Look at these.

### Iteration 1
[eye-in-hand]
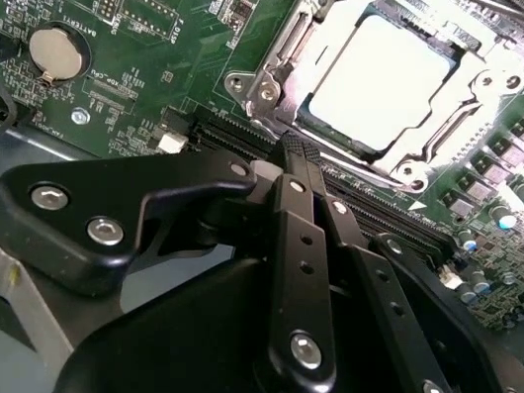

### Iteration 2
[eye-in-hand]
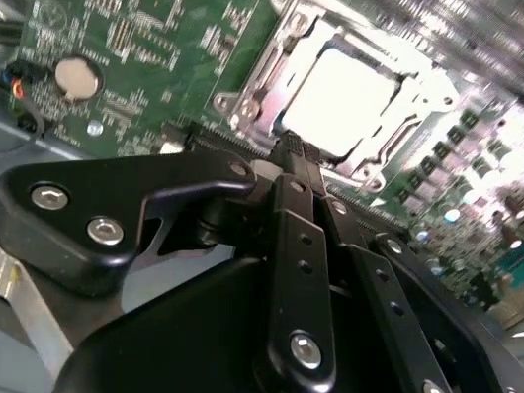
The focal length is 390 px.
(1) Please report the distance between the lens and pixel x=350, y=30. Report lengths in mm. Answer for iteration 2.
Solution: 169
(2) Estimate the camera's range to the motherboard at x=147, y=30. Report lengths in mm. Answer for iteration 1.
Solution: 147
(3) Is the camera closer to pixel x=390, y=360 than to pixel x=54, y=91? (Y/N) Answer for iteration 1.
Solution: Y
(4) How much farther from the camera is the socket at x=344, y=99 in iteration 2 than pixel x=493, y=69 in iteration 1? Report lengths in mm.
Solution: 37
